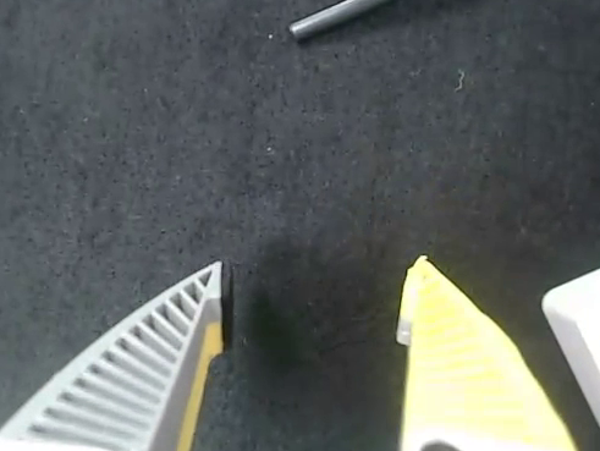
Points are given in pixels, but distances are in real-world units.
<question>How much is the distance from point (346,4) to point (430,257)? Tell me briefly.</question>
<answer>Approximately 62mm.</answer>
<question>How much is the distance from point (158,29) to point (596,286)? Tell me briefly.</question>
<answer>Approximately 112mm.</answer>
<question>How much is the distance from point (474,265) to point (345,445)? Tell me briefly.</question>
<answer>Approximately 50mm.</answer>
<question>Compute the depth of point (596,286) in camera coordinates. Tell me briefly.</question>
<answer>Point (596,286) sits about 113mm away.</answer>
